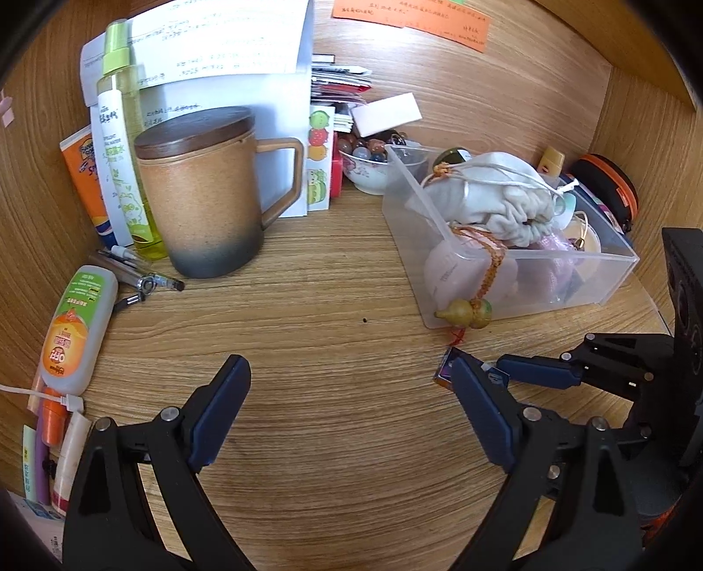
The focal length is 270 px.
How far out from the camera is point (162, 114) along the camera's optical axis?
0.497 feet

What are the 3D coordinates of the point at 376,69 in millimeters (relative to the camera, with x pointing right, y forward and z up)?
(31, 253, 264)

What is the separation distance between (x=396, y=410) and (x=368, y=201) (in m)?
0.223

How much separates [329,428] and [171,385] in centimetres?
9.9

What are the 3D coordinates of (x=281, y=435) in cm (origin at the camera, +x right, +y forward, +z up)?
(-3.7, 12.3, -8.0)

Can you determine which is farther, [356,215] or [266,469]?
[356,215]

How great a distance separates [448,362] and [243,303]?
0.144 m

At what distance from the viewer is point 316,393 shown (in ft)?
0.466

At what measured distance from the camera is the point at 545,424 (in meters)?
0.058

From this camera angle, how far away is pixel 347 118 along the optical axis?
208mm

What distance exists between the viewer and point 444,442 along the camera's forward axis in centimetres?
12.5

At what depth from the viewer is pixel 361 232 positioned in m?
0.249

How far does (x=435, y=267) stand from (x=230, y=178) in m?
0.136

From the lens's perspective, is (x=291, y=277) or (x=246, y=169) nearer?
(x=246, y=169)

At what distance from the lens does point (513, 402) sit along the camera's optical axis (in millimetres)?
72

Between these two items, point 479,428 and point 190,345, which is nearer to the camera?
point 479,428

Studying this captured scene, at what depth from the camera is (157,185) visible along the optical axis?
0.407 ft
